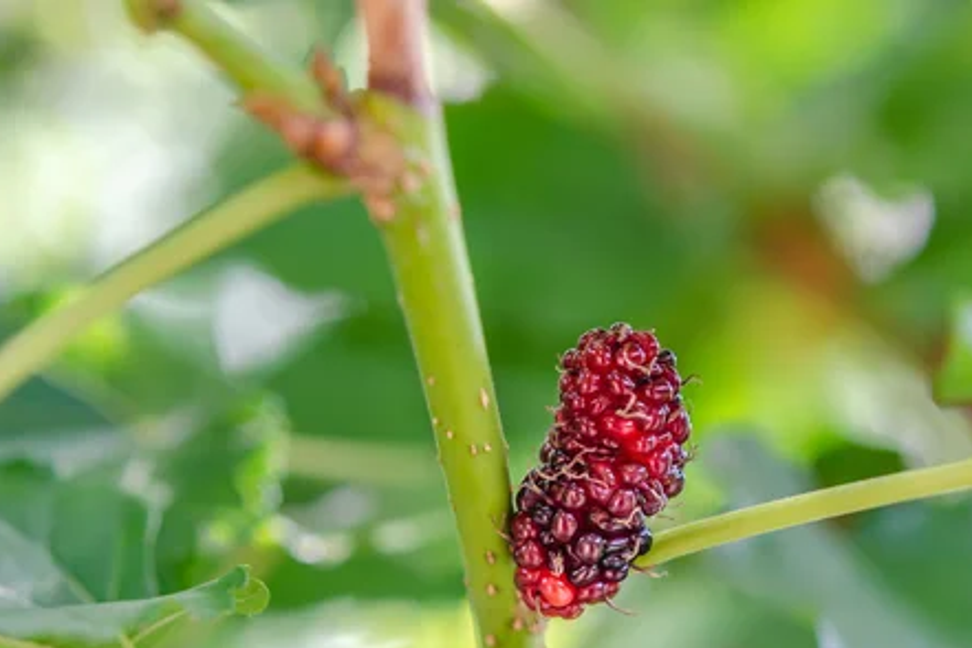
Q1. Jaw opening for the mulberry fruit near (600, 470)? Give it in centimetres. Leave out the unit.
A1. 1.2

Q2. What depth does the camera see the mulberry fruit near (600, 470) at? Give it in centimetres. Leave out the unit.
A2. 18.5

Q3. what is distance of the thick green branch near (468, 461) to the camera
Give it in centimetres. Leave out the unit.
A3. 18.1

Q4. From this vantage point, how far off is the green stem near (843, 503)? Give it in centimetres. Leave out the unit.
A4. 17.6

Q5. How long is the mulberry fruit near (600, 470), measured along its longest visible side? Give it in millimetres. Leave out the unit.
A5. 26

